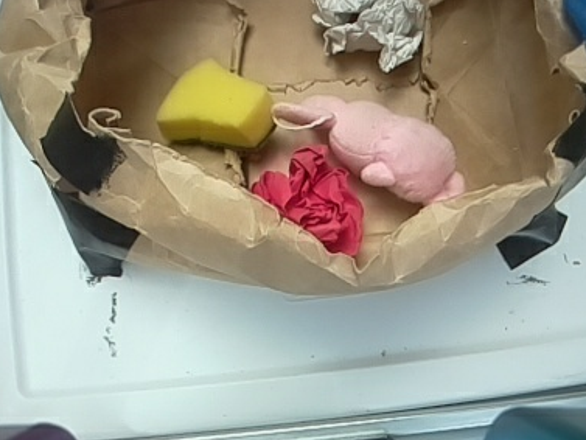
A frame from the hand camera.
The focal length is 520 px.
Q: distance between the pink bunny at <386, 148> and the crumpled white paper wad at <369, 2>?
Close to 79 mm.
Can you estimate how far point <136, 412> is from the brown paper basin at <204, 240>?
roughly 155 mm
What's the range from the camera to the crumpled white paper wad at <369, 2>?
Looks like 274 mm.
Please tell me the depth of point <136, 412> as seen from the camera.
Depth: 277 mm.
need distance point <554, 266> to the red wrinkly cloth ball at <314, 198>
Around 148 mm.
Estimate how far the yellow sponge wedge at <213, 106> lies from point <560, 286> in the physical scene.
It's about 218 mm.
